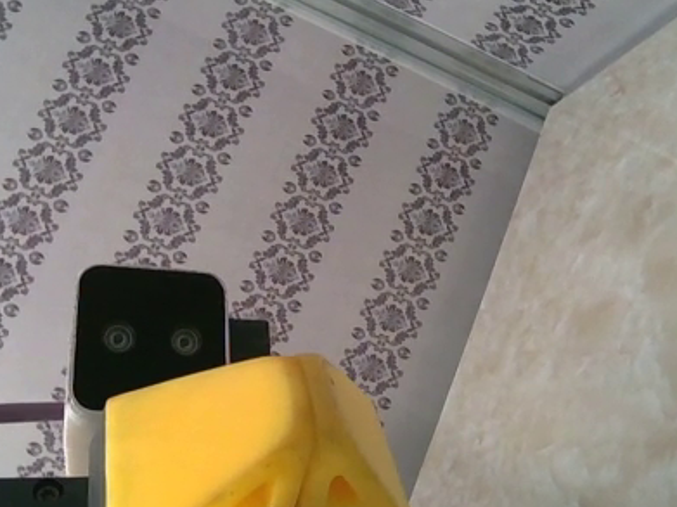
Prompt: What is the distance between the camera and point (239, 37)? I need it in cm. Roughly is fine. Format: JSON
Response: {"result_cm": 78}

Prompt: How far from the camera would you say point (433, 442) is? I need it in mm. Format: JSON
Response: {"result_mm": 678}

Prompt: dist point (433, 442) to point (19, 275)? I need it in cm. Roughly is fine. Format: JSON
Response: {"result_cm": 45}

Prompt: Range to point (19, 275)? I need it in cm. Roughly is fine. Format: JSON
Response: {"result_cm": 68}

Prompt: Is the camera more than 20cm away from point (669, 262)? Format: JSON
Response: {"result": true}

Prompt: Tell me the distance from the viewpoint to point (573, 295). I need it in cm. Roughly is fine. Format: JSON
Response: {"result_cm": 54}

